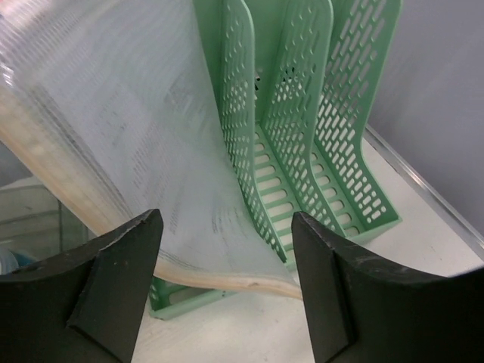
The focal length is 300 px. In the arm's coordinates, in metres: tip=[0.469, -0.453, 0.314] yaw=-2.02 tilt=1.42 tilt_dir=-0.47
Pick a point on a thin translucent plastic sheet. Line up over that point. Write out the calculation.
Thin translucent plastic sheet: pixel (66, 115)
Where the gripper would land: (218, 273)
Offset right in the picture ≈ -0.075 m
Offset up in the picture ≈ 0.033 m
Picture right, in the arm's axes = (cos(yaw), sin(yaw)) = (cos(-2.02), sin(-2.02)) = (-0.434, -0.901)
Picture up, in the arm's axes = (-sin(yaw), cos(yaw)) = (0.901, -0.434)
Move = offset right × picture right + offset up × picture up = -0.075 × (-0.434, -0.901) + 0.033 × (0.901, -0.434) = (0.062, 0.053) m
Goal = tip + move = (0.469, -0.453) + (0.062, 0.053) = (0.531, -0.400) m
Length of the move = √(0.062² + 0.053²) = 0.082 m
Lined up before the move (within 0.02 m)? 0.082 ≥ 0.02, so no
